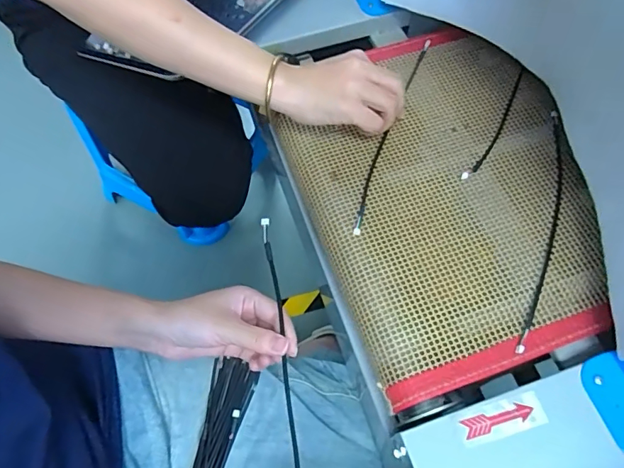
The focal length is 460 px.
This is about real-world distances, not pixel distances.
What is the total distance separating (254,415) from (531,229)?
0.336 m

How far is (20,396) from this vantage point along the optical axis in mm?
338

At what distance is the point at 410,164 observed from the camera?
492mm

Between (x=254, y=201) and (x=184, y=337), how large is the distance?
34.28 inches

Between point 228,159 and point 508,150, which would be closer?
point 508,150

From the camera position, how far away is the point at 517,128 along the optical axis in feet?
1.674

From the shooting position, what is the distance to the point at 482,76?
1.788ft

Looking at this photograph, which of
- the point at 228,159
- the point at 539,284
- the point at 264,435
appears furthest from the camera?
the point at 228,159

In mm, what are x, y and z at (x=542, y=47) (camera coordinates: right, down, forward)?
(215, -174, 433)

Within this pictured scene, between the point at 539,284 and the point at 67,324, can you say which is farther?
the point at 539,284

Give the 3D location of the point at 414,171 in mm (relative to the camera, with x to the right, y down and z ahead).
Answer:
(108, -66, 489)

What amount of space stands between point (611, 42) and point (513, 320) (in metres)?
0.234

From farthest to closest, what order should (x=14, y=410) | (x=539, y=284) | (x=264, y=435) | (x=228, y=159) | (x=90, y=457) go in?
(x=228, y=159)
(x=264, y=435)
(x=539, y=284)
(x=90, y=457)
(x=14, y=410)

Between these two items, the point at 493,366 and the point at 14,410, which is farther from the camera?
the point at 493,366

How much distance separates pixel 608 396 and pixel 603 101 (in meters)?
0.238

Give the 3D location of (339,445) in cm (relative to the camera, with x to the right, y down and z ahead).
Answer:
(3.0, 23.0, 50.4)

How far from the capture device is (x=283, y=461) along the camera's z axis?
0.487 m

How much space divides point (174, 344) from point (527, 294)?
1.027 feet

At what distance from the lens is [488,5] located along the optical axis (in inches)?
17.70

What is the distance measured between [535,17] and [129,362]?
1.622 ft

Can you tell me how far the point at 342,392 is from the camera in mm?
543

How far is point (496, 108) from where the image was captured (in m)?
0.524

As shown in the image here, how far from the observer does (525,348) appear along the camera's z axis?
394mm
